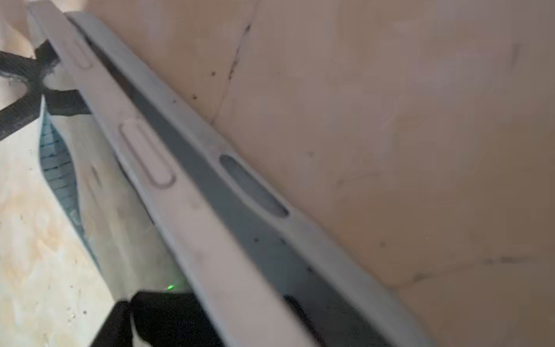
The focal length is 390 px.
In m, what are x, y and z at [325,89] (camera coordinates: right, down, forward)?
(0.010, -0.017, 0.086)

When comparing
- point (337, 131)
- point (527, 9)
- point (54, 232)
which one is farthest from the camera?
point (54, 232)

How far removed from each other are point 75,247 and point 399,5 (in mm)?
162

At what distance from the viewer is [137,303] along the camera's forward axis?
9.5 cm

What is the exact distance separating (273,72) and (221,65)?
0.016m

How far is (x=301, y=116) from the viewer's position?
91mm

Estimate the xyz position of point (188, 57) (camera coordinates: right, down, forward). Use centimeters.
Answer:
(-2.5, -3.1, 10.6)

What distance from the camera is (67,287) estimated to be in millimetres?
183

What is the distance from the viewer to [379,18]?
77 mm

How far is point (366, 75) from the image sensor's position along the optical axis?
3.19 inches

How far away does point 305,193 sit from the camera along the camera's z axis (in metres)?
0.096

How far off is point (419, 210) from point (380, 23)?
3.4cm

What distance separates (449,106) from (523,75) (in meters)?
0.011

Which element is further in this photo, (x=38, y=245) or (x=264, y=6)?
(x=38, y=245)

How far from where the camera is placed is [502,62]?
69 millimetres

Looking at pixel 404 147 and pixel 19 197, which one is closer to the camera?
pixel 404 147

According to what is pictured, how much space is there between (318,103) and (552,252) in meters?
0.044

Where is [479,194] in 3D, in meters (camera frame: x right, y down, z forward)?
(0.033, 0.002, 0.077)

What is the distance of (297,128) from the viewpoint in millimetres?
93

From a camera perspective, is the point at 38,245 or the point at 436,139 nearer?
the point at 436,139

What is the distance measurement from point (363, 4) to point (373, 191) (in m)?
0.035

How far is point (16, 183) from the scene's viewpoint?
0.661 ft

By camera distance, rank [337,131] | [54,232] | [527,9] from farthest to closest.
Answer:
[54,232]
[337,131]
[527,9]
